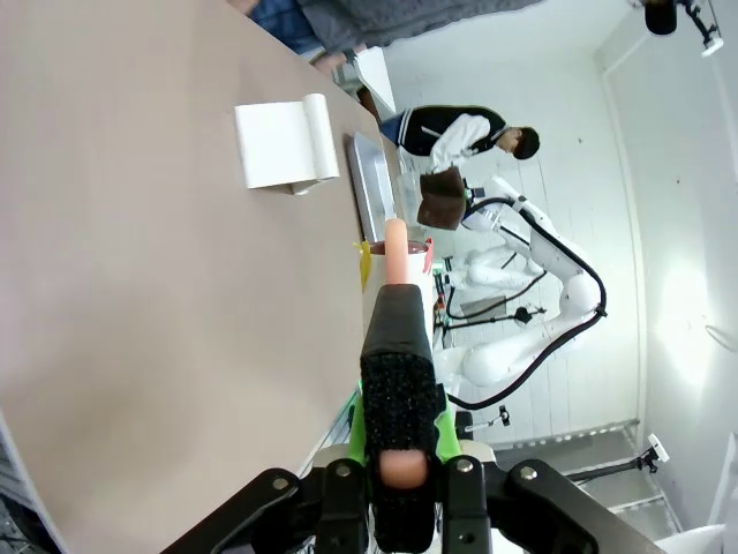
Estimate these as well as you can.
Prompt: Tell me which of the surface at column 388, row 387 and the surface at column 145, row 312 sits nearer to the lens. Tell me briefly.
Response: Looks like the surface at column 388, row 387.

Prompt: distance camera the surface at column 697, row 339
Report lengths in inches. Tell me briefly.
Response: Roughly 97 inches.

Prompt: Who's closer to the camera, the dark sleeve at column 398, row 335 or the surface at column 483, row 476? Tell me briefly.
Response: That would be the surface at column 483, row 476.

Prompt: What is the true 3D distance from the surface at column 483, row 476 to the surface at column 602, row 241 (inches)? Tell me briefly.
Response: 156 inches

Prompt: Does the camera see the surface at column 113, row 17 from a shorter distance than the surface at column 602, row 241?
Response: Yes.

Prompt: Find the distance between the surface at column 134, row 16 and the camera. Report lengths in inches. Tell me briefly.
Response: 11 inches or so.

